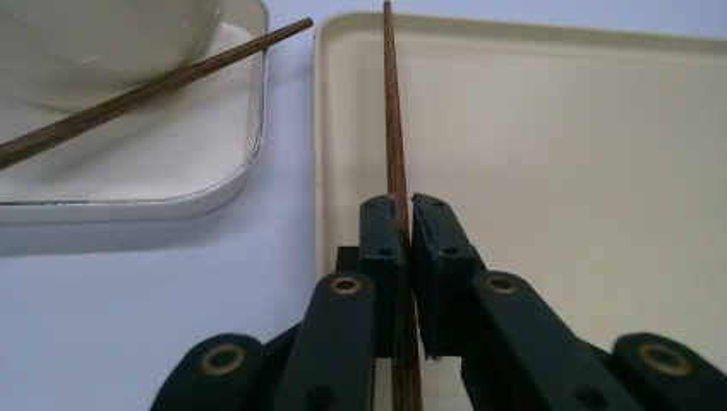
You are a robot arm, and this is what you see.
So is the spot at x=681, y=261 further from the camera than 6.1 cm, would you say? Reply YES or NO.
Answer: YES.
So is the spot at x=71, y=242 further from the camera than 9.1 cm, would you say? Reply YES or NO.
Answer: YES.
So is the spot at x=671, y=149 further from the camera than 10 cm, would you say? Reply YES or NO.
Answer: YES.
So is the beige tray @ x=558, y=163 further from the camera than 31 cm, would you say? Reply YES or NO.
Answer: NO.
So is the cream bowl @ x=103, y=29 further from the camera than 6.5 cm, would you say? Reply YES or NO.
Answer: YES.
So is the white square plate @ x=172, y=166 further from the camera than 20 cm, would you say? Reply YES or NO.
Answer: NO.
